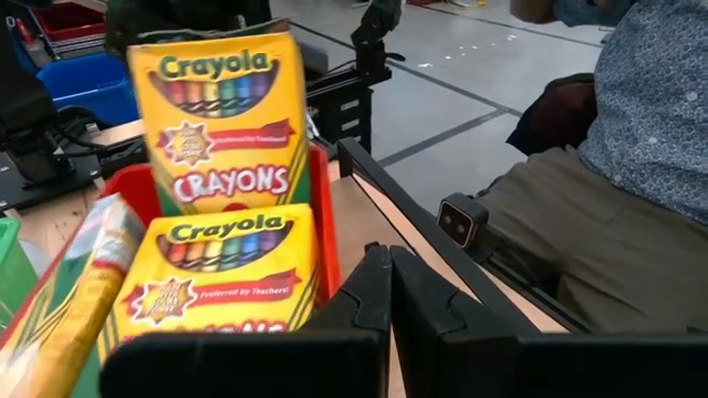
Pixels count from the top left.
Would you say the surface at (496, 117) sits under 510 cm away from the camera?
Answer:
yes
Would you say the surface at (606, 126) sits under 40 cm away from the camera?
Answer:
no
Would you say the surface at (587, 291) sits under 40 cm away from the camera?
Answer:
no
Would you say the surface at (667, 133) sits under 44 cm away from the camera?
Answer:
no
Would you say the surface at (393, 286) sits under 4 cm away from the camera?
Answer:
no
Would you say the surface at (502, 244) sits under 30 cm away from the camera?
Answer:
no
